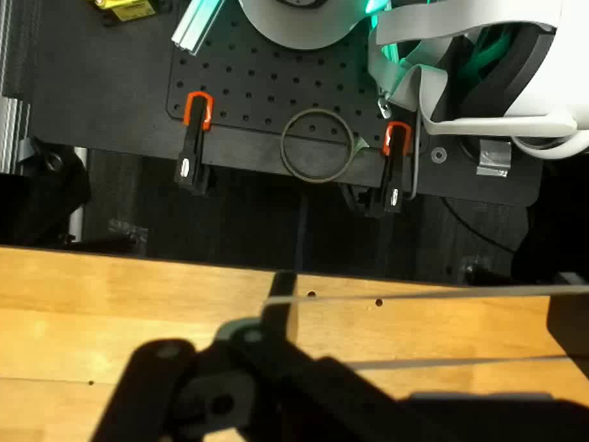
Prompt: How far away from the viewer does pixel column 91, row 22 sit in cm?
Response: ~58.2 centimeters

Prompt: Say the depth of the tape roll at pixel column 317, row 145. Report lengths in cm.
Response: ~59.0 centimeters

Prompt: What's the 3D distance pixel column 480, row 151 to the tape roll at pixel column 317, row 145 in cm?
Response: ~20.6 centimeters

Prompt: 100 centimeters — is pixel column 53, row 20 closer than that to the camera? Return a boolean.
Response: true

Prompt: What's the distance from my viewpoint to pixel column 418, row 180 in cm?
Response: ~59.1 centimeters

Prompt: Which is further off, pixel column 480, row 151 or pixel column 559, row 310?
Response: pixel column 480, row 151

